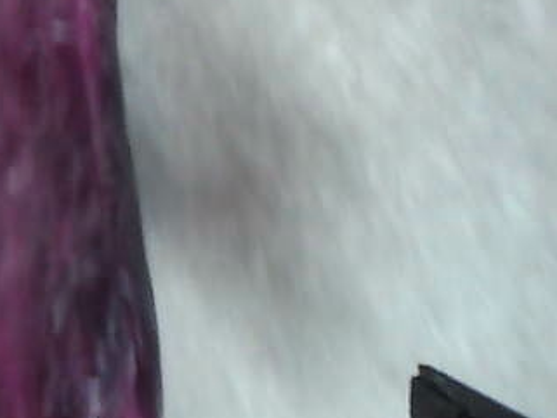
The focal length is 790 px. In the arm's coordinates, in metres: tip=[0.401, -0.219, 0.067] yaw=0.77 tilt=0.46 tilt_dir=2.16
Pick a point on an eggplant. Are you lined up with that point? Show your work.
Eggplant: pixel (49, 288)
Going straight down, the gripper lands at: (159, 384)
Error right in the image ≈ -0.021 m
Error up in the image ≈ 0.018 m
Image right, in the arm's axes = (cos(yaw), sin(yaw)) = (cos(0.77), sin(0.77)) = (0.718, 0.696)
Image up, in the arm's axes = (-sin(yaw), cos(yaw)) = (-0.696, 0.718)
Move = error right × image right + error up × image up = -0.021 × (0.718, 0.696) + 0.018 × (-0.696, 0.718) = (-0.028, -0.002) m
New position = tip + move = (0.401, -0.219) + (-0.028, -0.002) = (0.373, -0.221) m
Length of the move = √((-0.028)² + (-0.002)²) = 0.028 m
Lined up (within 0.02 m)? 0.028 ≥ 0.02, so no
